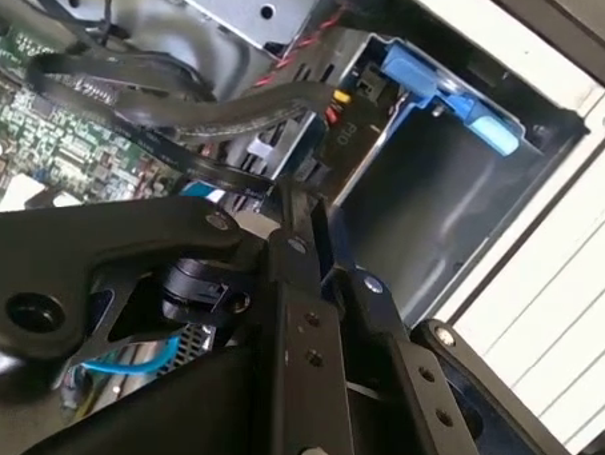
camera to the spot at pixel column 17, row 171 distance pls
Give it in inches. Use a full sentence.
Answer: From where the picture was taken, the spot at pixel column 17, row 171 is about 11.6 inches away.
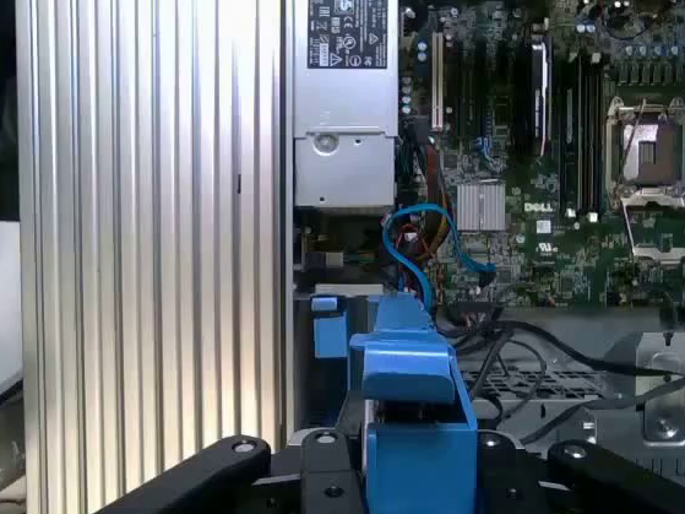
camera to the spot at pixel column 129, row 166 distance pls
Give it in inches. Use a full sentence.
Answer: From where the picture was taken, the spot at pixel column 129, row 166 is about 18.7 inches away.
